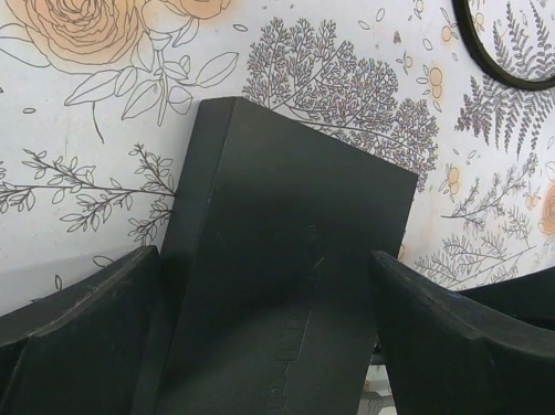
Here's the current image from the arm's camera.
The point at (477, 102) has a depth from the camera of 10.3 in.
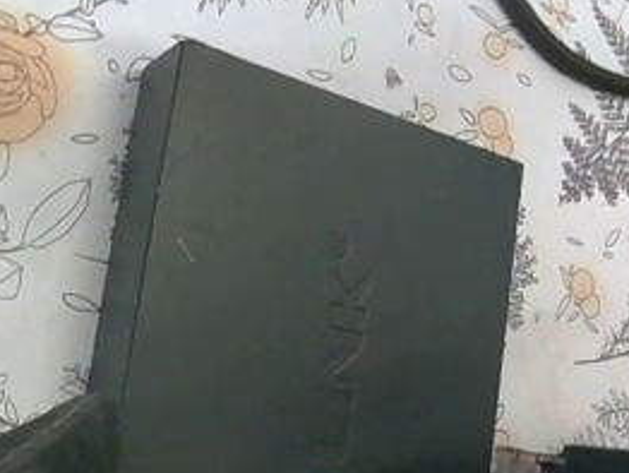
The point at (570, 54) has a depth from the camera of 11.6 in.
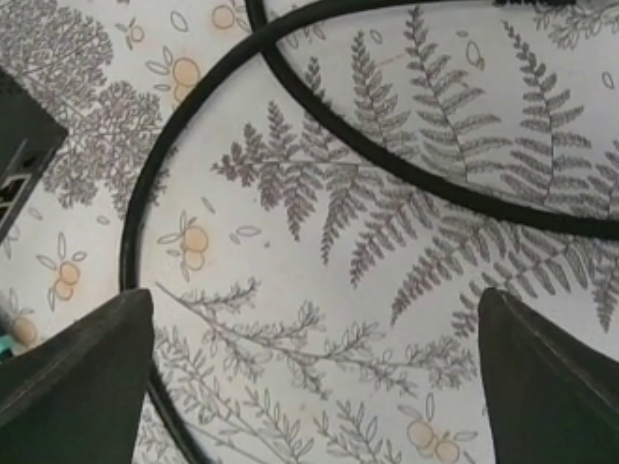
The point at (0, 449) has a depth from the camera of 3.2 in.
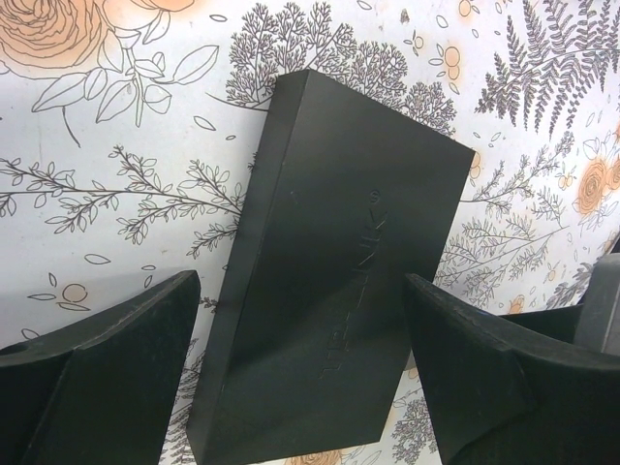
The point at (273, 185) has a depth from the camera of 5.4 in.
